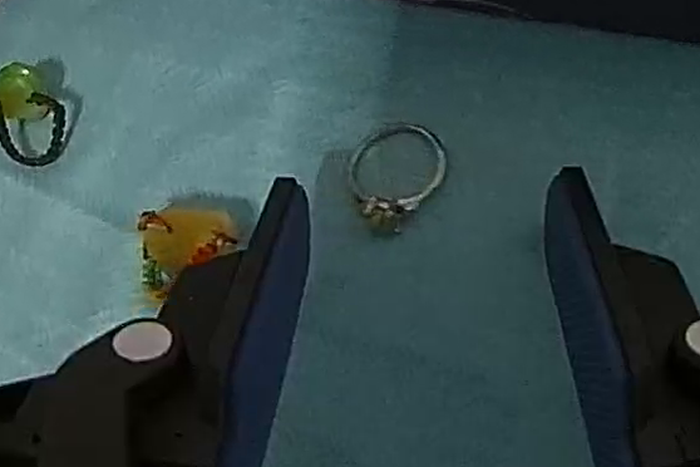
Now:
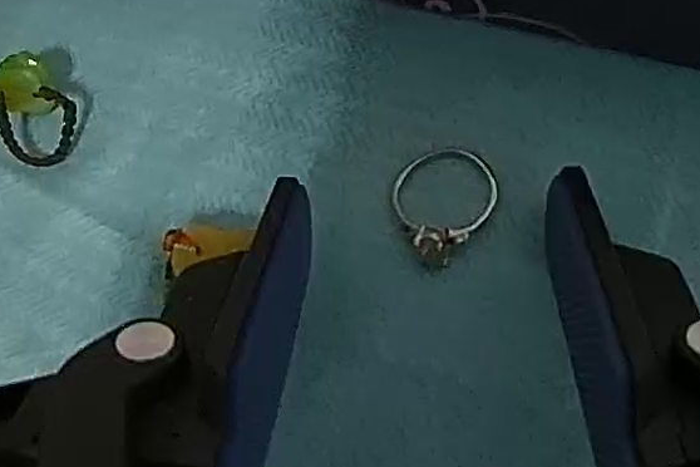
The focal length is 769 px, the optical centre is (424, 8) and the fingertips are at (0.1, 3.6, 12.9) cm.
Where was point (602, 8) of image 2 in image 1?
out of view
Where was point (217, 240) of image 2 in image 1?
[191, 223]
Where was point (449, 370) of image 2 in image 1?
[426, 351]
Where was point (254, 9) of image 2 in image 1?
[223, 10]
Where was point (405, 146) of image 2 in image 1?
[360, 125]
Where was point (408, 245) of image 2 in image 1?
[361, 216]
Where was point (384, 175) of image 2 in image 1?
[340, 153]
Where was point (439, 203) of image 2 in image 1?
[391, 176]
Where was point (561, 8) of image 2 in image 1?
out of view
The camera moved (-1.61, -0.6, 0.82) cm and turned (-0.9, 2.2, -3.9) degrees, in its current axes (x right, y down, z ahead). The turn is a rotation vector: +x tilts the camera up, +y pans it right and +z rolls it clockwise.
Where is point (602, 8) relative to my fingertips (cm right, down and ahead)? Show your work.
Match in image 1: out of view, so can't triangulate
Depth ≈ 13.5 cm
Right of the camera = (x - centre x) * depth / focal length = (602 - 424) * 13.5 / 769 = 3.1 cm
Down from the camera = (y - centre y) * depth / focal length = (8 - 8) * 13.5 / 769 = 0.0 cm
From the fingertips = (right, down, depth) - fingertips = (3.1, 0.0, 13.5) - (0.1, 3.6, 12.9) = (3.0, -3.6, 0.6) cm
Would the fingertips close on that exact spot? no
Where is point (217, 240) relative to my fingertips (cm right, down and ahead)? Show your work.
Match in image 1: (191, 223)
Lens distortion: too large to triangulate
Depth ≈ 12.2 cm
Right of the camera ≈ -3.5 cm
Down from the camera ≈ 3.9 cm
From the fingertips = (right, down, depth) - fingertips = (-3.5, 3.9, 12.2) - (0.1, 3.6, 12.9) = (-3.6, 0.3, -0.7) cm
Would the fingertips close on that exact spot? maybe
